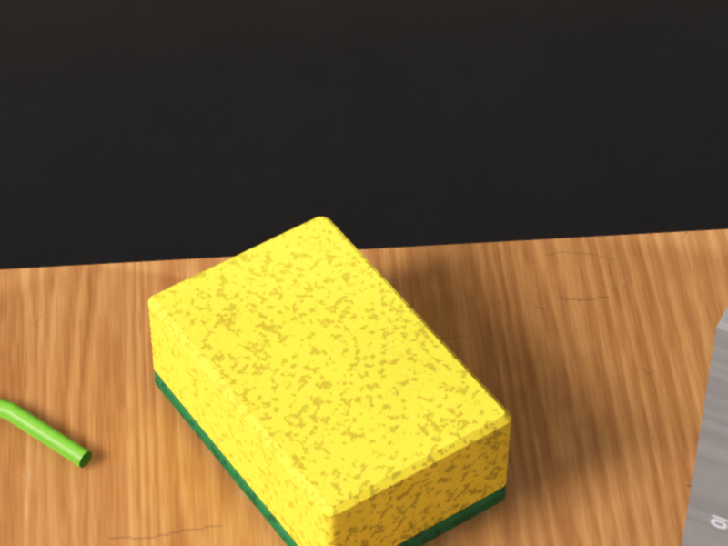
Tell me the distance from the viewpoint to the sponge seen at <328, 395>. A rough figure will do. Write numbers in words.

Thirty inches

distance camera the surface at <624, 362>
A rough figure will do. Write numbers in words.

Thirty-three inches

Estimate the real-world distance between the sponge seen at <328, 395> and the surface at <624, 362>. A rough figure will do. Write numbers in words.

Four inches

